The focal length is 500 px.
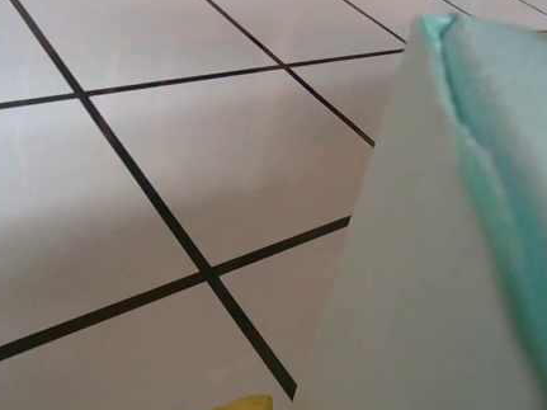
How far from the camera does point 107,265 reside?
0.466ft

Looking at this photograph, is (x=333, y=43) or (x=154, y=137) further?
(x=333, y=43)

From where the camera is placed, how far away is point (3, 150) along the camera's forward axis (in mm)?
169

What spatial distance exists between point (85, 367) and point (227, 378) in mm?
34

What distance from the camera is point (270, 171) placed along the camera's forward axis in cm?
18.9

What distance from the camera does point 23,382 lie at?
113 mm

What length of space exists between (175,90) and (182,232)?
0.274 ft

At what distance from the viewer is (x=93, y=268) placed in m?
0.140

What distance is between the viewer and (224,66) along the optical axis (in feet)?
0.793

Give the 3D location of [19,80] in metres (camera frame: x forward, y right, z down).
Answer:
(0.200, -0.098, -0.048)

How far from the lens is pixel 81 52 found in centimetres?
22.5

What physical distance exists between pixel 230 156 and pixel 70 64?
8.3 cm

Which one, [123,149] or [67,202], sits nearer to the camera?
[67,202]

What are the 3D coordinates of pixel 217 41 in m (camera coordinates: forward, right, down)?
(0.259, -0.028, -0.082)

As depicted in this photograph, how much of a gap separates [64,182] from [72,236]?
2.4 cm

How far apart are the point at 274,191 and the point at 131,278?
0.206ft

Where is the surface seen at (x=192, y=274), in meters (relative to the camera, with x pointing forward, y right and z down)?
(0.146, -0.023, 0.020)

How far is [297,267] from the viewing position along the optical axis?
15.6 centimetres

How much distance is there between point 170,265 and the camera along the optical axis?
146mm

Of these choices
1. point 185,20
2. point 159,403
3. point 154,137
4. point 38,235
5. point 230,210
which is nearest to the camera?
point 159,403

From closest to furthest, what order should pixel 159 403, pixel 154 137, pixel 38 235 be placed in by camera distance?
pixel 159 403 → pixel 38 235 → pixel 154 137

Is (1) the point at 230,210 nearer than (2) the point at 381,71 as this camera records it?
Yes

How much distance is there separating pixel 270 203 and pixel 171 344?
65mm
